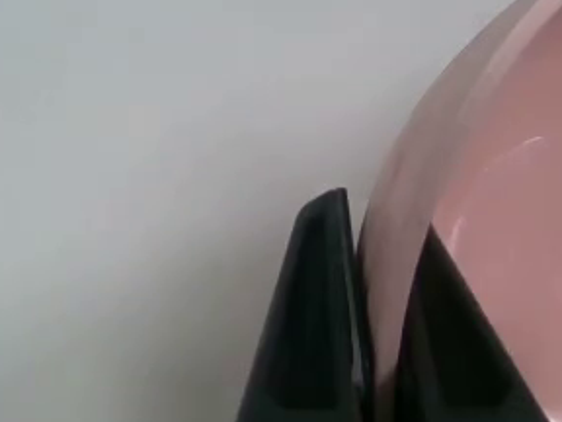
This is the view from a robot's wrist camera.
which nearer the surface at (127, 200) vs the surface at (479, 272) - the surface at (479, 272)
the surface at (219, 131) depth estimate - 250 mm
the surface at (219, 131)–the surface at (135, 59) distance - 47 mm
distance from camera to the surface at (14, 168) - 227 mm
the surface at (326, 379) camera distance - 76 mm
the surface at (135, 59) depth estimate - 261 mm
